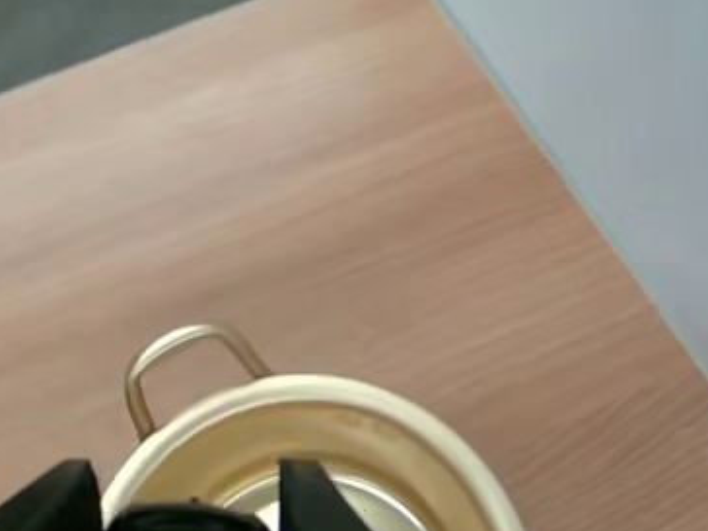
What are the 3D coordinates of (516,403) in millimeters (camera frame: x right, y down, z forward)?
(76, 66, 366)

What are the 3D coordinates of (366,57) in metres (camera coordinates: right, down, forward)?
(0.007, -0.128, 0.471)

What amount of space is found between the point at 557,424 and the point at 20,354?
0.894 ft

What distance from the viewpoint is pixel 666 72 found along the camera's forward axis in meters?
0.31

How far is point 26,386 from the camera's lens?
0.37 m

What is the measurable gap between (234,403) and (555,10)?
9.44 inches

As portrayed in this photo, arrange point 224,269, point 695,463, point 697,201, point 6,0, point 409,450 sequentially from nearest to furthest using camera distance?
1. point 409,450
2. point 697,201
3. point 695,463
4. point 224,269
5. point 6,0

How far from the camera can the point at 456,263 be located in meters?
0.40

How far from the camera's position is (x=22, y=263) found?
40.8cm

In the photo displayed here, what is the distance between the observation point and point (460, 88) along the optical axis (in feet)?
1.50

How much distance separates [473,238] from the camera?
16.08 inches

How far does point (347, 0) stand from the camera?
1.620ft

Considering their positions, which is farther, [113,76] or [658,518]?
[113,76]

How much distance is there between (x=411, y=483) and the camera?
285mm

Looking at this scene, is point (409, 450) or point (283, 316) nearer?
point (409, 450)

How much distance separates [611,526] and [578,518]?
0.01m

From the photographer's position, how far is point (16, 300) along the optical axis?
397 mm

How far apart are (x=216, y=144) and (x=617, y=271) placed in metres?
0.23

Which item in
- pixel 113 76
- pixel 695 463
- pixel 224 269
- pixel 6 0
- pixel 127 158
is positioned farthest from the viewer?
pixel 6 0

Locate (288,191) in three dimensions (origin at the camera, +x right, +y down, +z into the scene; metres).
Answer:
(-0.037, -0.042, 0.426)

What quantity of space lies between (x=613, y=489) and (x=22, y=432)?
28.3 centimetres

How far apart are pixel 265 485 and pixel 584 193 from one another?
23.3cm
